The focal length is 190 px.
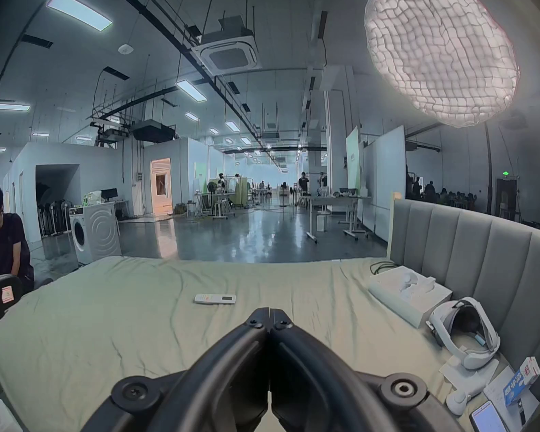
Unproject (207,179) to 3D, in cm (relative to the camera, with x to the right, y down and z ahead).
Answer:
(-248.7, -147.4, 741.5)

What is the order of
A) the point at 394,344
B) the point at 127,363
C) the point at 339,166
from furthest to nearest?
the point at 339,166, the point at 394,344, the point at 127,363

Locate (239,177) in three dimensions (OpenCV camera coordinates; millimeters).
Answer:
(-1110, -1408, 6935)

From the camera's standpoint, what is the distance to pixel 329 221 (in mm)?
4861

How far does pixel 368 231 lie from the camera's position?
376.5cm

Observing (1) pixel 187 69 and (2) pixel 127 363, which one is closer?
(2) pixel 127 363

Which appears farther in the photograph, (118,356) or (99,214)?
(99,214)

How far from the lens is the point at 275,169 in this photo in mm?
7164

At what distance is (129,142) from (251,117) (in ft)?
16.281

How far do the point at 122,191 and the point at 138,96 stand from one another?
3.625 m

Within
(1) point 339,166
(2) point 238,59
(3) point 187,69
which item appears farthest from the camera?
(1) point 339,166

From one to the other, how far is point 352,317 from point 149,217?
7.461m

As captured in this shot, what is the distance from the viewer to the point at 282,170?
23.465 ft

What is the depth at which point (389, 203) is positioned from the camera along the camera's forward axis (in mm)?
2747

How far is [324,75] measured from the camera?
3.813m

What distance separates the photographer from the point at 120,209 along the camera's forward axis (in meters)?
6.000

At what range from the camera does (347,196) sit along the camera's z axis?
3.220m

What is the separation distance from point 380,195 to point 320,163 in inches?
159.89

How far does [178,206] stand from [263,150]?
3.732 m

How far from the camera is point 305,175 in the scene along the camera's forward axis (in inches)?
268.71

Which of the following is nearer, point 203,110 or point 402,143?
point 402,143

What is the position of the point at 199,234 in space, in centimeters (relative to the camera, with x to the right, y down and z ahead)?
(-149.4, 38.9, 396.7)

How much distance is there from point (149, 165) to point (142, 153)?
2.141ft
